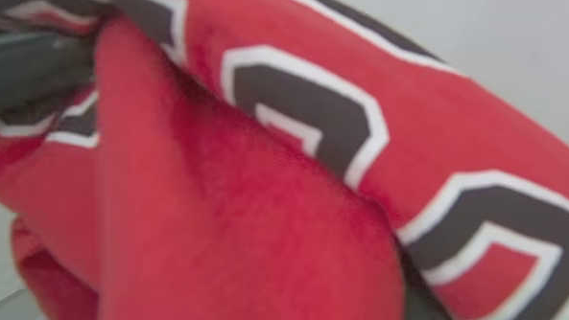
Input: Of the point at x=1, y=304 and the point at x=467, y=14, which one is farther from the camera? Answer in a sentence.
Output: Between the point at x=467, y=14 and the point at x=1, y=304, the greater distance from the camera belongs to the point at x=1, y=304.
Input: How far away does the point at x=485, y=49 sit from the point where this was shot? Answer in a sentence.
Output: From the lens, the point at x=485, y=49 is about 543 mm away.
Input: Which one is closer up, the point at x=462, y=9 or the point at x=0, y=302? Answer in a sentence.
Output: Between the point at x=462, y=9 and the point at x=0, y=302, the one closer to the camera is the point at x=462, y=9.
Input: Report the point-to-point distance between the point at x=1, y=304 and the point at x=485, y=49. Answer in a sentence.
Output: The estimated distance from the point at x=485, y=49 to the point at x=1, y=304 is 781 mm.
